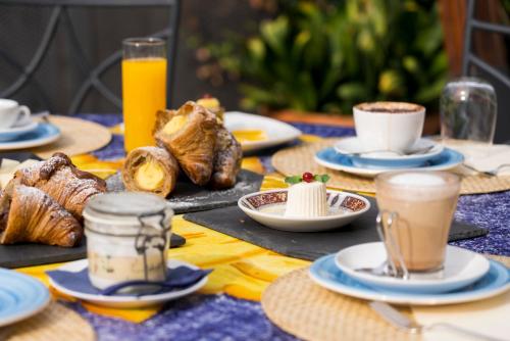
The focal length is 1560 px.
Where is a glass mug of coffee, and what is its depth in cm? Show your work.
Location: (415, 218)
Edges: (408, 278), (420, 172)
Apparent span = √((420 − 408)² + (278 − 172)²) = 107 px
True span ≈ 9.8 cm
Depth = focal length × true span / apparent span = 1560 × 9.8 / 107 = 142.9 cm
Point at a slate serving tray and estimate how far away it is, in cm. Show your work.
Location: (306, 240)
Edges: (186, 217), (483, 234)
Apparent span = √((483 − 186)² + (234 − 217)²) = 297 px
True span ≈ 31.5 cm
Depth = focal length × true span / apparent span = 1560 × 31.5 / 297 = 165.5 cm
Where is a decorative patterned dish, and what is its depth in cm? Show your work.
Location: (277, 203)
Edges: (239, 206), (365, 211)
Apparent span = √((365 − 239)² + (211 − 206)²) = 126 px
True span ≈ 13.8 cm
Depth = focal length × true span / apparent span = 1560 × 13.8 / 126 = 170.9 cm
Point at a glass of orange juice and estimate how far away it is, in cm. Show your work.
Location: (143, 89)
Edges: (137, 147), (147, 38)
Apparent span = √((147 − 137)² + (147 − 38)²) = 109 px
True span ≈ 14.9 cm
Depth = focal length × true span / apparent span = 1560 × 14.9 / 109 = 213.2 cm
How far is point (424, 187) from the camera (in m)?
1.420
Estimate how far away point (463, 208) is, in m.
1.819
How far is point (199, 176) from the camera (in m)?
1.862
